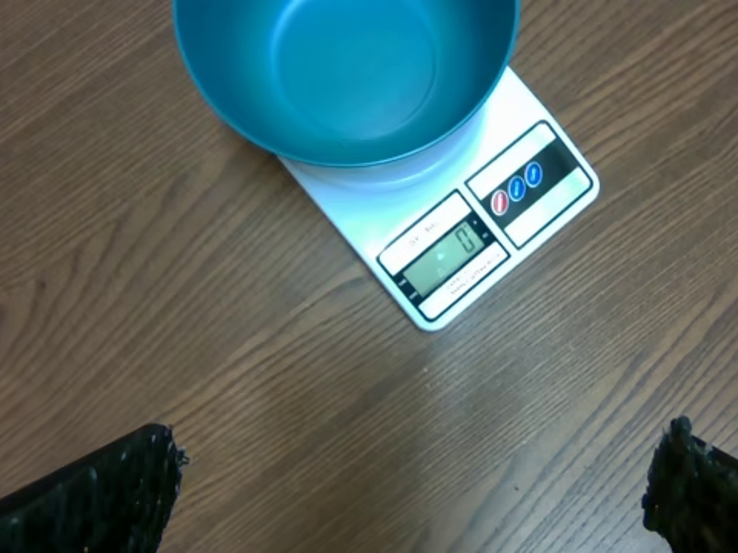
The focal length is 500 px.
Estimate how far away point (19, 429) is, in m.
0.316
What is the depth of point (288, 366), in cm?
32.5
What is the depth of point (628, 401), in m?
0.330
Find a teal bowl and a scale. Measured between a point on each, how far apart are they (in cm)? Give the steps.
Teal bowl: at (345, 79), depth ≈ 29.9 cm
Scale: at (446, 214), depth ≈ 31.4 cm
Offset in the image plane ≈ 10.0 cm
Depth offset = 31.4 − 29.9 = 1.5 cm
Straight-line distance = √(offset in the image plane² + depth offset²) = √(10.0² + 1.5²) = 10.1 cm
